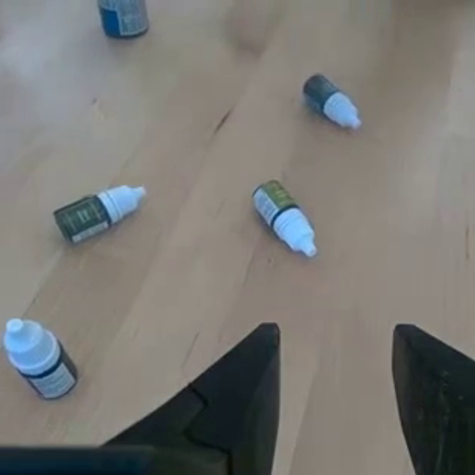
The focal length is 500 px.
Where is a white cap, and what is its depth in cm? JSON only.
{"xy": [121, 198], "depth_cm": 26.2}
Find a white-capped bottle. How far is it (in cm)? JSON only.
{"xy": [40, 361], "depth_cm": 19.0}
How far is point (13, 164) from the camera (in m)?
0.291
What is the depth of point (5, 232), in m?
0.262
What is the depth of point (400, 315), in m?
0.248
